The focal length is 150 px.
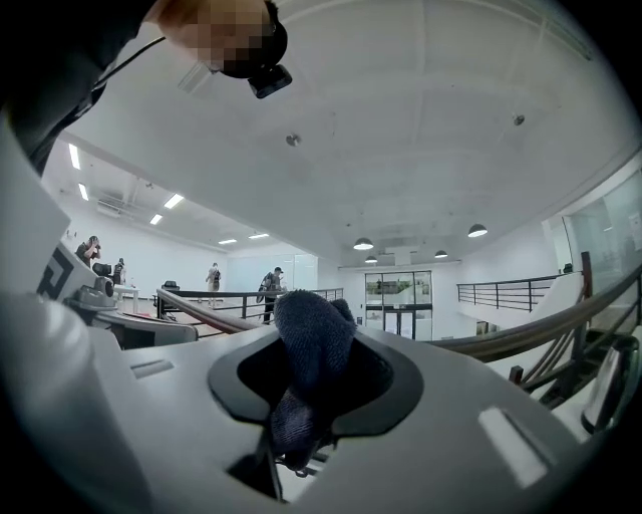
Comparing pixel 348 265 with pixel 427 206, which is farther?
pixel 348 265

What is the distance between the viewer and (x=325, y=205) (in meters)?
4.16

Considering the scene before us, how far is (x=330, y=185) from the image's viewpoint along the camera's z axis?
337.6 cm

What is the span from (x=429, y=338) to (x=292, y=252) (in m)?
7.56

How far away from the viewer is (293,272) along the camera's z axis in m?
5.50

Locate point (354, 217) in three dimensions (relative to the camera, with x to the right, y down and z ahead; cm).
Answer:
(111.7, -110.9, 463.5)

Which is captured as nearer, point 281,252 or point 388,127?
point 388,127

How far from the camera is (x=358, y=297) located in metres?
7.17

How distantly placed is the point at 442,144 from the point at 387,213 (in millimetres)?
2473

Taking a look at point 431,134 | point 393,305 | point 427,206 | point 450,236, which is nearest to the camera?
point 431,134

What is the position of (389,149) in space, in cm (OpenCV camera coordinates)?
(125.7, -184.2, 225.2)

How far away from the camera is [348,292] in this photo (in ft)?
24.10

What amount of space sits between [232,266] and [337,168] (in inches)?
252.46

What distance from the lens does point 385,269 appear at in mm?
6931

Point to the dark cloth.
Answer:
(309, 346)

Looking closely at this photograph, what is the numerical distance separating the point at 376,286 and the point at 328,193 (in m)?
5.37

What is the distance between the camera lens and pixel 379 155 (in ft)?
7.94

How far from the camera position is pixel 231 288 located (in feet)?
21.08
